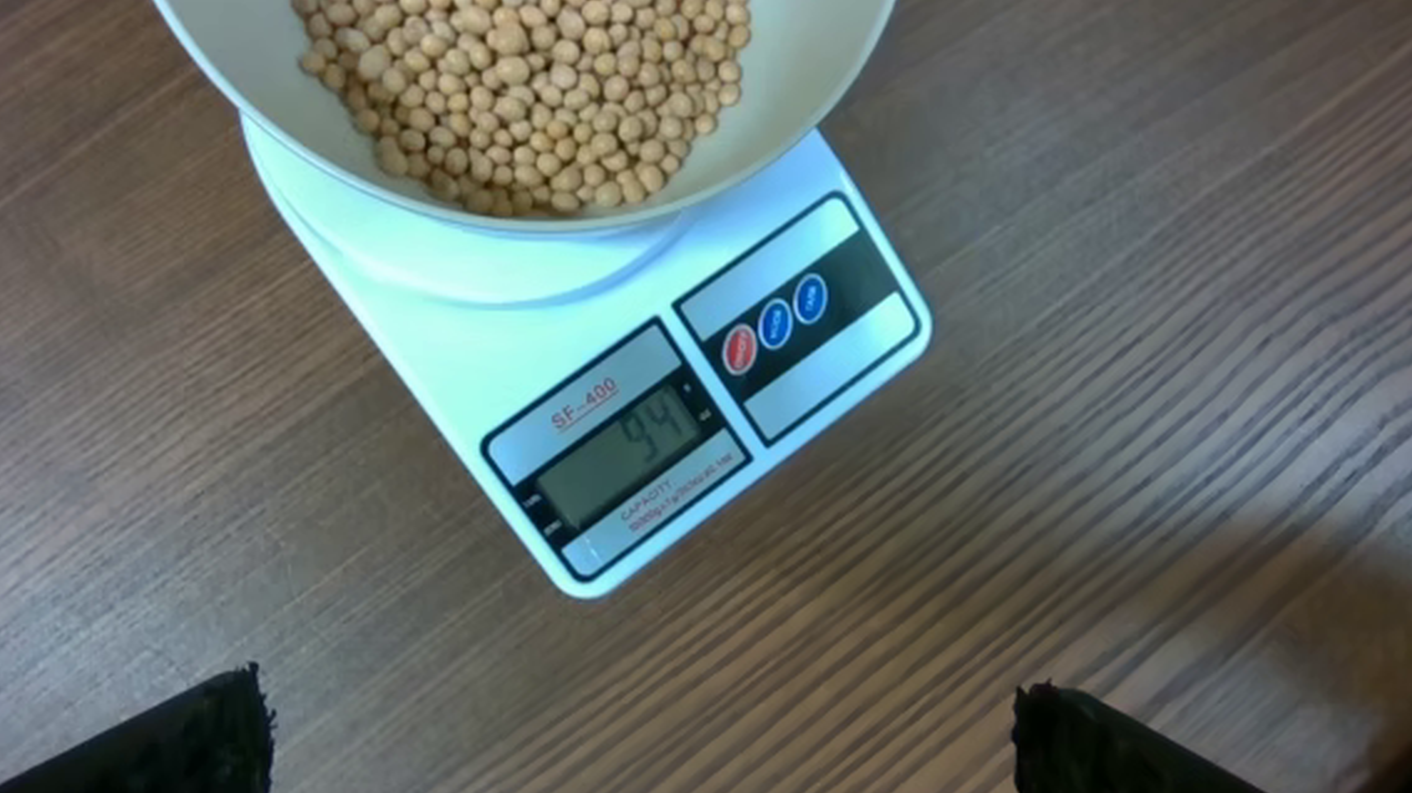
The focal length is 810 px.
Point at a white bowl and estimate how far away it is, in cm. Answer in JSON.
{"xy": [814, 23], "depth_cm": 20.8}
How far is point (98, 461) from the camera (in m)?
0.245
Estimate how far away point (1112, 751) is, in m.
0.081
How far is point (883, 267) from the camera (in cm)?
26.3
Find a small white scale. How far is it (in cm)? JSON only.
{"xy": [647, 351], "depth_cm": 24.9}
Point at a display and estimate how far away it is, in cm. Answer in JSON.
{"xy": [652, 431], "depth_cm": 25.1}
